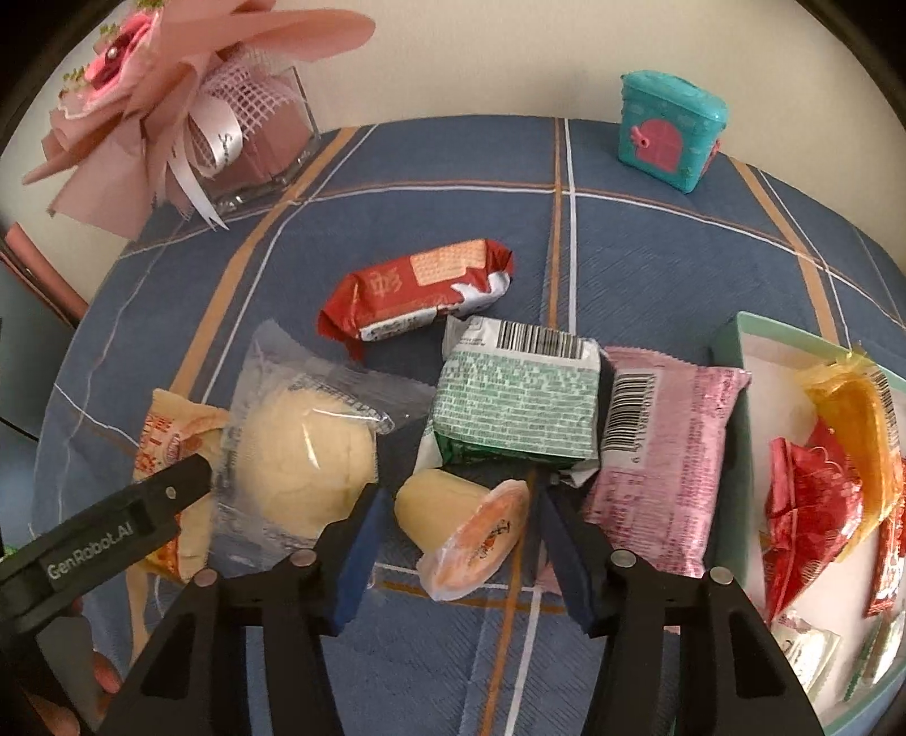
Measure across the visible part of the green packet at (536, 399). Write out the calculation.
Physical span ~ 5.6 cm
Opposite edges: (437, 392), (596, 404)
Span in the image = sqrt((596 - 437)**2 + (404 - 392)**2) = 159 px
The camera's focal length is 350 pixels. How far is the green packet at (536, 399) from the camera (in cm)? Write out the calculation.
Depth = focal length * physical span / span in the image = 350 * 5.6 / 159 = 12.3 cm
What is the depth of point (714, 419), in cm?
9.0
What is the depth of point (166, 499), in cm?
9.4
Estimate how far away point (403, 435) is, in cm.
14.4
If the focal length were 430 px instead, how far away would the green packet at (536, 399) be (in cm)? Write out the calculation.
Depth = focal length * physical span / span in the image = 430 * 5.6 / 159 = 15.1 cm
